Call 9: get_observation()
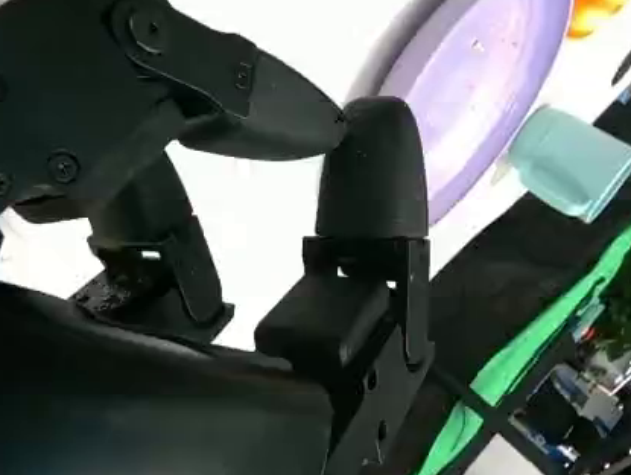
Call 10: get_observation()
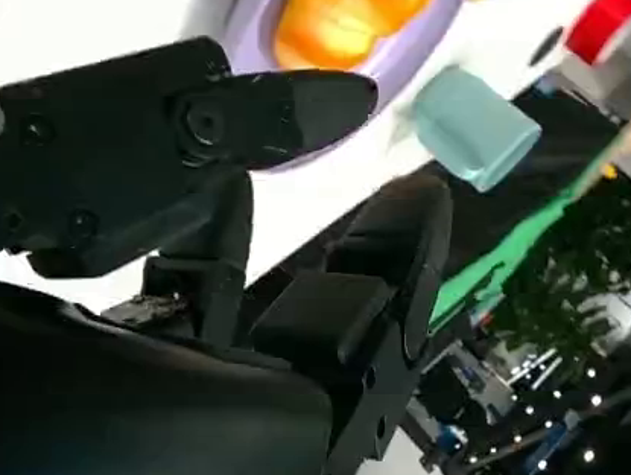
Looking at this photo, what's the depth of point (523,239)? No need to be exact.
about 123 centimetres
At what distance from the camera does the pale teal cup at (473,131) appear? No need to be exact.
about 51 centimetres
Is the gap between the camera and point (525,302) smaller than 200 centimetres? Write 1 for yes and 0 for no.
0
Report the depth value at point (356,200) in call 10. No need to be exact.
about 64 centimetres
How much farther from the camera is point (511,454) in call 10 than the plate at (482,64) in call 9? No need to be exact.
483 centimetres
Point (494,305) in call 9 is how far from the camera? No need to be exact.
about 98 centimetres
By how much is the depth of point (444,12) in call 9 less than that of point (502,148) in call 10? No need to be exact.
23 centimetres
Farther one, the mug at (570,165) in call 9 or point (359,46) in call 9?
the mug at (570,165) in call 9
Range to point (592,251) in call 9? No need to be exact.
about 101 centimetres
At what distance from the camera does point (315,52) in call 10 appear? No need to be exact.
about 30 centimetres
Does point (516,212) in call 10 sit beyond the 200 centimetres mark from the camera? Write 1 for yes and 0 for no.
0
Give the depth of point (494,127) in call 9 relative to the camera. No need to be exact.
about 44 centimetres
